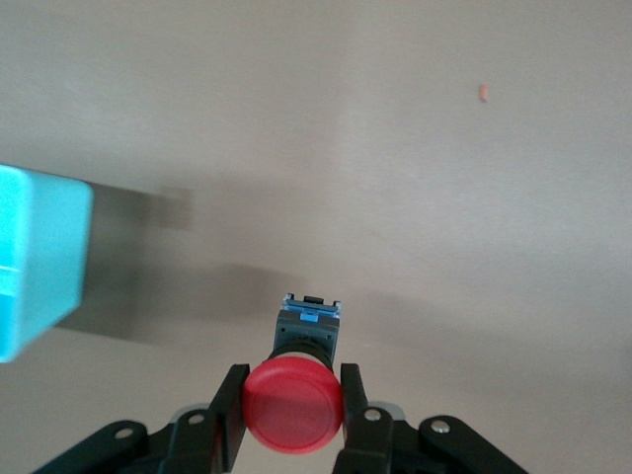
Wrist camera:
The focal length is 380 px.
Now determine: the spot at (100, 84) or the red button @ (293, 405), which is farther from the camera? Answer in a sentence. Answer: I think the spot at (100, 84).
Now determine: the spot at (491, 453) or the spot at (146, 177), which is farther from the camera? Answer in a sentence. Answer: I think the spot at (146, 177).
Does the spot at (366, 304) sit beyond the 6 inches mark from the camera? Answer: yes
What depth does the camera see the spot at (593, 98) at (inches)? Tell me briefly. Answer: Depth: 10.4 inches.
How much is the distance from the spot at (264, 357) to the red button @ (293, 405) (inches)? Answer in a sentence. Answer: I'd say 5.9 inches.
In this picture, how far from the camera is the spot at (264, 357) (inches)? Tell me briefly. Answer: Depth: 11.5 inches.
